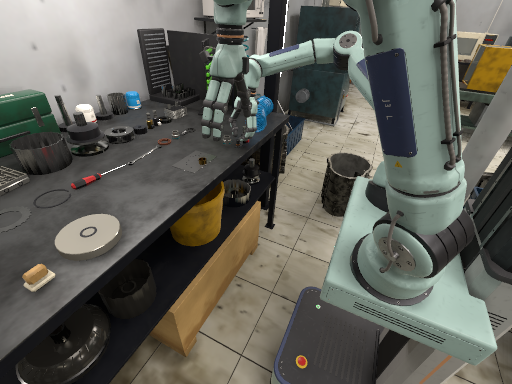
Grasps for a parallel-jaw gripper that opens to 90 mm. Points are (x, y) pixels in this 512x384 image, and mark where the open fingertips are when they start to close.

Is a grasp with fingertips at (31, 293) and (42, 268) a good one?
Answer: Yes

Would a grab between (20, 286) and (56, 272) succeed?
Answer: Yes

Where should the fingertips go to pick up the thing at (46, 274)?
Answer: [[15, 294], [61, 266]]

